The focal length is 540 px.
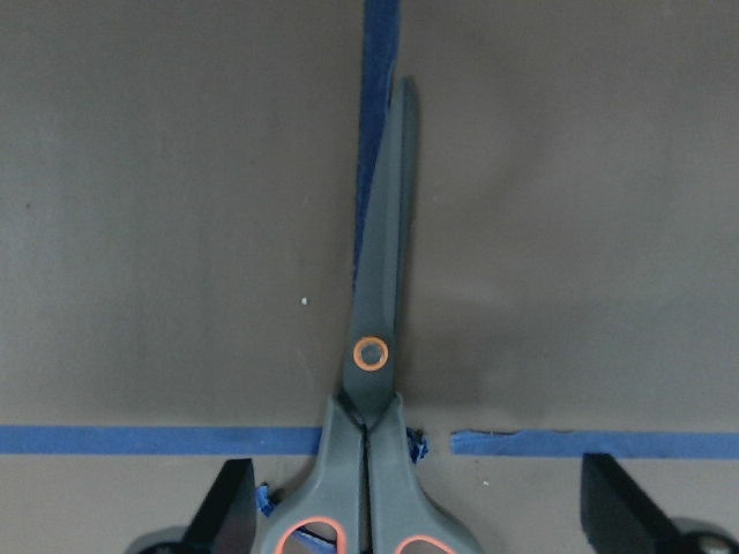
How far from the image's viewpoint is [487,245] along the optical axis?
169mm

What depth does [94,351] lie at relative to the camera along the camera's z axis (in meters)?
0.170

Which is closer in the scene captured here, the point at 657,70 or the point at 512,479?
the point at 657,70

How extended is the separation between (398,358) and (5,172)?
0.132m

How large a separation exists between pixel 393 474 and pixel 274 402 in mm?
46

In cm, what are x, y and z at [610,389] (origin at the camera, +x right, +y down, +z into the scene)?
(8.0, 3.7, 18.0)

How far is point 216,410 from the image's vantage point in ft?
0.576

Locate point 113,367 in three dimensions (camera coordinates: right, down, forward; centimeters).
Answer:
(-8.3, 2.8, 17.1)

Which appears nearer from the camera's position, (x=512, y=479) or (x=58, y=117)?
(x=58, y=117)

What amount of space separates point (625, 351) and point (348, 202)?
0.104 meters

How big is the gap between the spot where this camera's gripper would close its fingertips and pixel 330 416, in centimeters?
3.2

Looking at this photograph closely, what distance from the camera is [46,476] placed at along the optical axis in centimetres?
17.7

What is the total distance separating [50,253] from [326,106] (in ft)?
0.311

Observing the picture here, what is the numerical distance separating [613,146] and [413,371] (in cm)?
9.4

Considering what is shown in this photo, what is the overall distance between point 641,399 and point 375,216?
0.110 m

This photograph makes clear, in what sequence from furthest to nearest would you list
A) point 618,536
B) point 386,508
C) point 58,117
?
point 386,508
point 58,117
point 618,536

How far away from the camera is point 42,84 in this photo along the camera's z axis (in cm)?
15.3

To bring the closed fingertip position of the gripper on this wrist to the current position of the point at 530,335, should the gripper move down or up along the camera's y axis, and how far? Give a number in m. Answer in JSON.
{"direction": "up", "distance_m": 0.039}

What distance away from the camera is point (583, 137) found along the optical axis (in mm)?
163

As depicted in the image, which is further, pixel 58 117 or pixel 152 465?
pixel 152 465

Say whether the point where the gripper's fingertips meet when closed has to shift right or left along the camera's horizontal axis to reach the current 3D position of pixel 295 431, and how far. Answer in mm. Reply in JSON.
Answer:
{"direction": "left", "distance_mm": 38}

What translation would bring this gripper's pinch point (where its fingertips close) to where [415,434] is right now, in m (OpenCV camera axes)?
(0.002, -0.005, 0.019)

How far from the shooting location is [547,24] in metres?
0.156

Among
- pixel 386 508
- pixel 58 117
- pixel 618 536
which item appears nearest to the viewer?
pixel 618 536

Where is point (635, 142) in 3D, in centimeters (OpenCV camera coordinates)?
(8.1, -4.2, 16.4)

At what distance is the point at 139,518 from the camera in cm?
18.2

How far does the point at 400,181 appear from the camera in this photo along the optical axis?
0.531 feet
